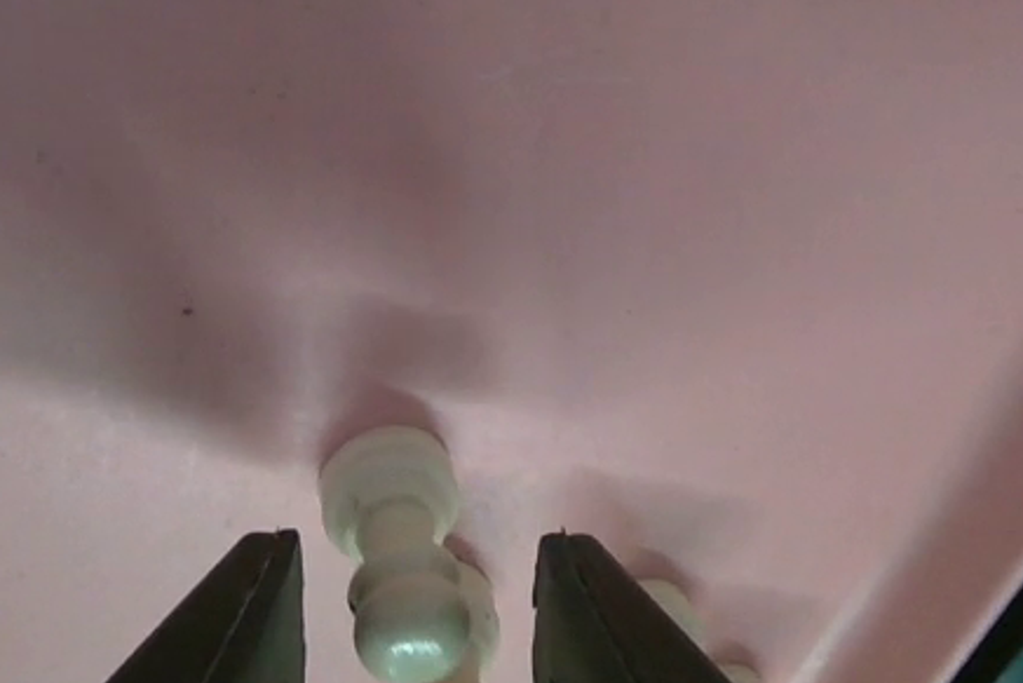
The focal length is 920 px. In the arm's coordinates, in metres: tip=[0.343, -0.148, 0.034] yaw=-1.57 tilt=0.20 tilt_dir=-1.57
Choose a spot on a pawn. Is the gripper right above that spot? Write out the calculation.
Pawn: at (390, 501)
Spot straight below the gripper: (422, 589)
Error right in the image ~ -0.002 m
Error up in the image ~ 0.004 m
Image right, in the arm's axes = (cos(yaw), sin(yaw)) = (cos(-1.57), sin(-1.57)) = (0.001, -1.000)
Image up, in the arm's axes = (-sin(yaw), cos(yaw)) = (1.000, 0.001)
Move = error right * image right + error up * image up = -0.002 * (0.001, -1.000) + 0.004 * (1.000, 0.001) = (0.004, 0.002) m
Target = tip + move = (0.343, -0.148) + (0.004, 0.002) = (0.347, -0.146) m
Length of the move = sqrt(0.004**2 + 0.002**2) = 0.004 m
Lined up (within 0.02 m)? 0.004 < 0.02, so yes
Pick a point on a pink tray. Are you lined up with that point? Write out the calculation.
Pink tray: at (198, 83)
Spot straight below the gripper: (422, 589)
Error right in the image ~ -0.018 m
Error up in the image ~ 0.050 m
Image right, in the arm's axes = (cos(yaw), sin(yaw)) = (cos(-1.57), sin(-1.57)) = (0.001, -1.000)
Image up, in the arm's axes = (-sin(yaw), cos(yaw)) = (1.000, 0.001)
Move = error right * image right + error up * image up = -0.018 * (0.001, -1.000) + 0.050 * (1.000, 0.001) = (0.050, 0.018) m
Target = tip + move = (0.343, -0.148) + (0.050, 0.018) = (0.393, -0.130) m
Length of the move = sqrt(0.050**2 + 0.018**2) = 0.053 m
Lined up (within 0.02 m)? 0.053 >= 0.02, so no
